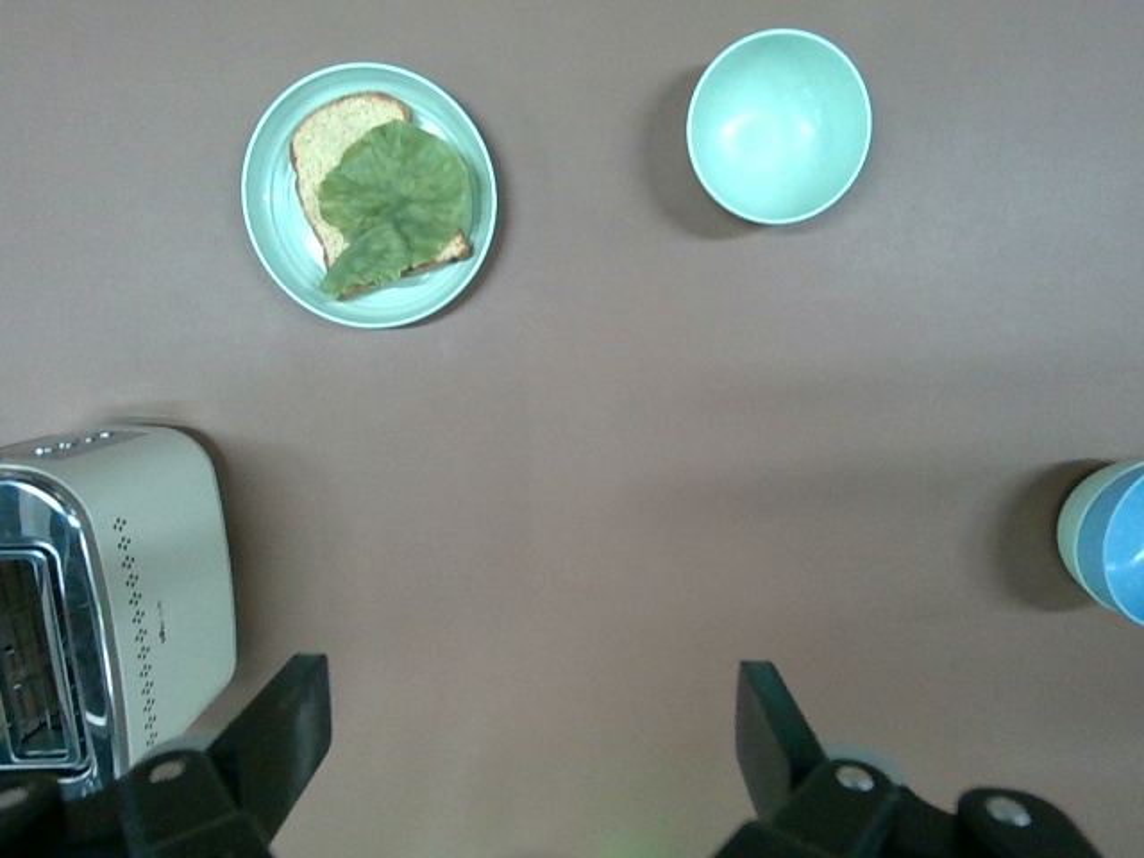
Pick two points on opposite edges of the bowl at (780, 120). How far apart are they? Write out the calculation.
Real size: about 13.5 cm
Edge pixels: (687, 126), (871, 126)
Apparent size = 871 - 687 = 184 px
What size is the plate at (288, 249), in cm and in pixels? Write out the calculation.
Real size: about 20.2 cm
Edge pixels: (369, 63), (369, 328)
Apparent size = 328 - 63 = 265 px
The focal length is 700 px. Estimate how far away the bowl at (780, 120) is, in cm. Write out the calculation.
Depth = focal length * real size / apparent size = 700 * 13.5 / 184 = 51.4 cm
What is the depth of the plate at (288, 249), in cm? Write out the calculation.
Depth = focal length * real size / apparent size = 700 * 20.2 / 265 = 53.4 cm
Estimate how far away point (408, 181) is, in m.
0.533
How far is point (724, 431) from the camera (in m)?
0.597
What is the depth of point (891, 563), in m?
0.617
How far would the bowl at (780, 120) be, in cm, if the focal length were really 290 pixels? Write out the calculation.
Depth = focal length * real size / apparent size = 290 * 13.5 / 184 = 21.3 cm
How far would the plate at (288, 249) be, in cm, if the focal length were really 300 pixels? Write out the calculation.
Depth = focal length * real size / apparent size = 300 * 20.2 / 265 = 22.9 cm
